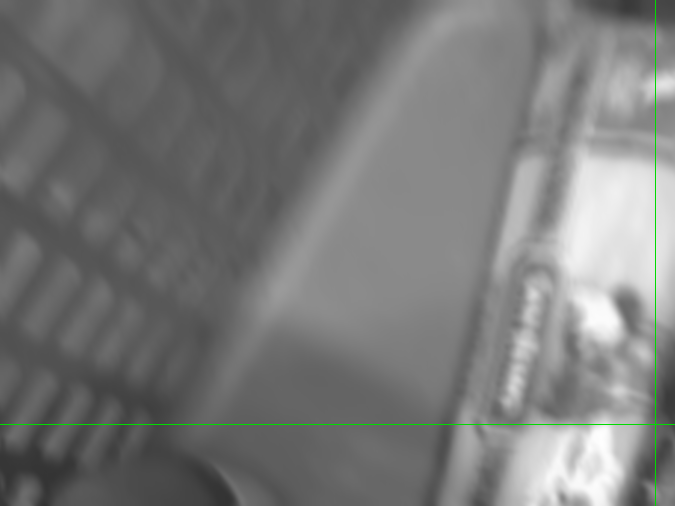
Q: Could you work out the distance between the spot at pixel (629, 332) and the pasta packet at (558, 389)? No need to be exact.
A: About 36 millimeters, straight-line.
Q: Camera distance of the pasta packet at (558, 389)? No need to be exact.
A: Approximately 366 millimeters.
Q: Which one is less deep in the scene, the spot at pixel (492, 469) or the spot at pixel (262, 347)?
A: The spot at pixel (492, 469) is the nearer one.
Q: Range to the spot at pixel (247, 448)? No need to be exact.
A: 423 millimeters.
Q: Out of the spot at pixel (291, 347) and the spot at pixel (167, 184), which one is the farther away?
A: the spot at pixel (291, 347)
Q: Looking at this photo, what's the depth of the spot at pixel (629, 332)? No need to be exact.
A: 368 millimeters or so.
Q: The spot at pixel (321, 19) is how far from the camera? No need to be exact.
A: The spot at pixel (321, 19) sits about 401 millimeters away.
